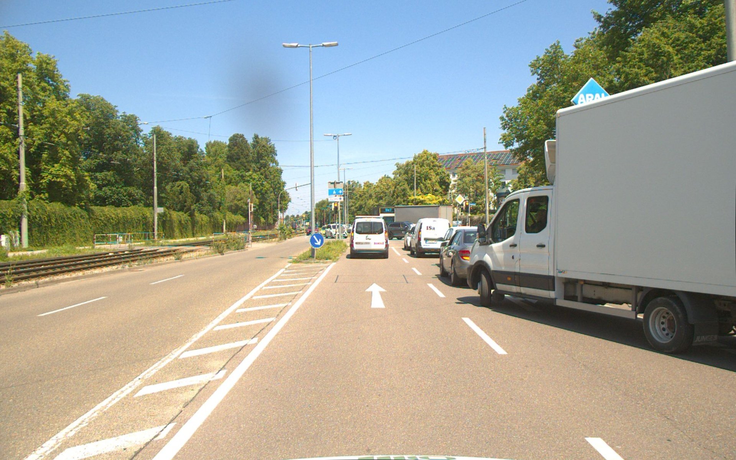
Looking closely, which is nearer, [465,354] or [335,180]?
[465,354]

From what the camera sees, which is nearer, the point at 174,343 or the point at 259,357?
the point at 259,357

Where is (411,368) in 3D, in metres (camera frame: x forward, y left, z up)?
(6.54, -0.39, -1.44)

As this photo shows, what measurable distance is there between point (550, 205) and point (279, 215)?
6744 cm

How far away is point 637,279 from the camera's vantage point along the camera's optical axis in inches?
328

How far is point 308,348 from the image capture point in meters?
7.59

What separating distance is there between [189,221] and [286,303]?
231ft

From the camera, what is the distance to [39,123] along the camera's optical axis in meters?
46.3

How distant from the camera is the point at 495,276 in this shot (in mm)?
11674

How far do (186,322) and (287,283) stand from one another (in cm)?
658

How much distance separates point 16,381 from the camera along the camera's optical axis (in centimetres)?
598

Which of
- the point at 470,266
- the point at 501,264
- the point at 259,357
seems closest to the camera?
the point at 259,357

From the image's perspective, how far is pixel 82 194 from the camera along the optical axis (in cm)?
4785

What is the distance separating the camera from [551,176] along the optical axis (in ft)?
34.9

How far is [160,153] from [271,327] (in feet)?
197

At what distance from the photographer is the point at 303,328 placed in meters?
9.20

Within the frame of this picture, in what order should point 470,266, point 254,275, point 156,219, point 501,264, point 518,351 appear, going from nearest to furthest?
1. point 518,351
2. point 501,264
3. point 470,266
4. point 254,275
5. point 156,219

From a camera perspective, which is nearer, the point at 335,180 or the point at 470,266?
the point at 470,266

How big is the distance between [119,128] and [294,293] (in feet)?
180

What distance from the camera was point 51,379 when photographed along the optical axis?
608cm

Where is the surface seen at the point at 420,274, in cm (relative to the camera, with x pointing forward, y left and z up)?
(1943, -145, -145)

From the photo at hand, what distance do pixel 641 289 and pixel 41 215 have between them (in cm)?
4146

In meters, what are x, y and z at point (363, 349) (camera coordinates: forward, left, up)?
(7.58, 0.12, -1.44)
